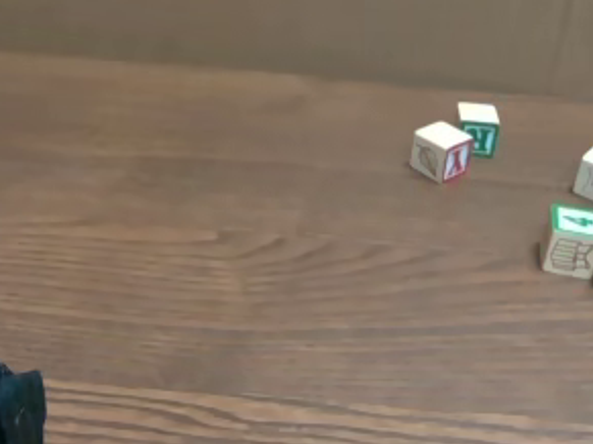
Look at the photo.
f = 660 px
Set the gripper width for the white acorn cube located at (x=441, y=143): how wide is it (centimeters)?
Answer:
Looks like 4.2 cm.
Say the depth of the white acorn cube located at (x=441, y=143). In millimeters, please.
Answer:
The camera is 460 mm from the white acorn cube located at (x=441, y=143).
